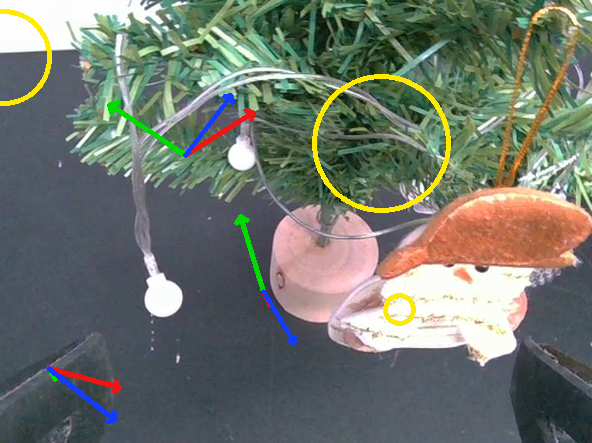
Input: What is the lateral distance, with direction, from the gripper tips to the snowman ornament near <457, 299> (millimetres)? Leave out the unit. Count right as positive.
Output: 48
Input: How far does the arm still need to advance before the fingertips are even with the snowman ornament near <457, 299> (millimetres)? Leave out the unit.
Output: 53
